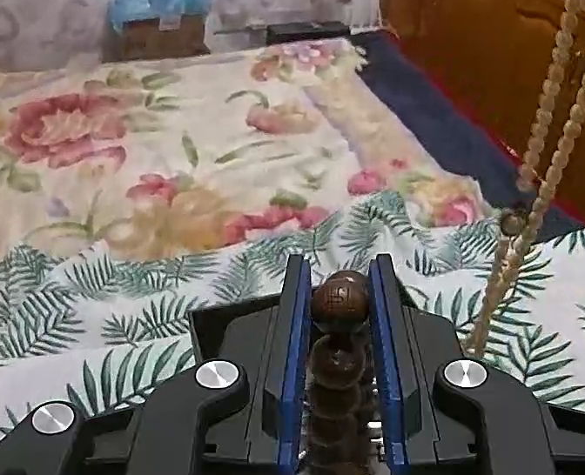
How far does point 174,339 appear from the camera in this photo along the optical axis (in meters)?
0.345

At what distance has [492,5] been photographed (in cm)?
157.0

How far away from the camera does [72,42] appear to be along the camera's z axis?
71.74 inches

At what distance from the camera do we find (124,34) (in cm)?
168.2

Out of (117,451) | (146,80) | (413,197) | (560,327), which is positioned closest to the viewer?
(117,451)

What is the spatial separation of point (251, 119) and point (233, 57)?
0.291 m

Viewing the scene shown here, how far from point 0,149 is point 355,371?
1.065 m

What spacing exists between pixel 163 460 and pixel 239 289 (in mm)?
663

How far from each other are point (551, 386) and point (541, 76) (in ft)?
4.636

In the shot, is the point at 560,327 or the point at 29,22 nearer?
the point at 560,327

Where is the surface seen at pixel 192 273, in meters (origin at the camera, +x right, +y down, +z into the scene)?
(-0.141, 0.053, 0.752)

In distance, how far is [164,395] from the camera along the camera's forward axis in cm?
8.0

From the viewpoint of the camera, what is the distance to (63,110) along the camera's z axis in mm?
1091

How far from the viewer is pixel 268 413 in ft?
0.264

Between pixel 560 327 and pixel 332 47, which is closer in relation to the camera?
pixel 560 327

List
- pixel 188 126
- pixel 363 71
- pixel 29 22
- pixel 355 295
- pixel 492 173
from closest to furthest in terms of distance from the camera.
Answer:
pixel 355 295 → pixel 492 173 → pixel 188 126 → pixel 363 71 → pixel 29 22

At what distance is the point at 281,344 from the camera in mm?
94

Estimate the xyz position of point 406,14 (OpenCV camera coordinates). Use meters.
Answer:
(0.463, -0.909, 2.025)

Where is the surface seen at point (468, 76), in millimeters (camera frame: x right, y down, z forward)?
(628, -562, 1773)

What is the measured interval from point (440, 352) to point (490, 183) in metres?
0.964

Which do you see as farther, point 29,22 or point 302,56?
point 29,22

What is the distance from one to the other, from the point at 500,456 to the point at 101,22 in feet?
6.834

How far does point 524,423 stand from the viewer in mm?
69
